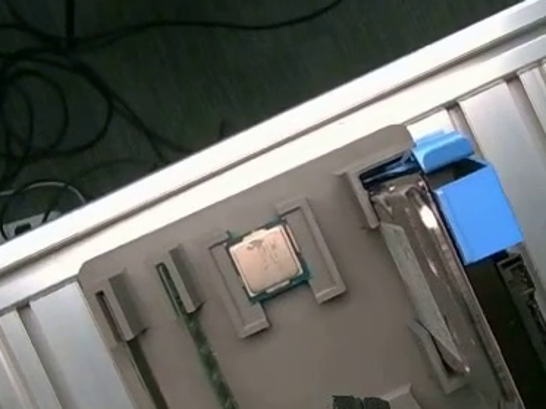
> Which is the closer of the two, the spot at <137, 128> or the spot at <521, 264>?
The spot at <521, 264>
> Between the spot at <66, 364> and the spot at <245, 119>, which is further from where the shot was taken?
The spot at <245, 119>
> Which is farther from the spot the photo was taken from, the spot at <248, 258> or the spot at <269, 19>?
The spot at <269, 19>
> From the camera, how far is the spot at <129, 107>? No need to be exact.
47 in
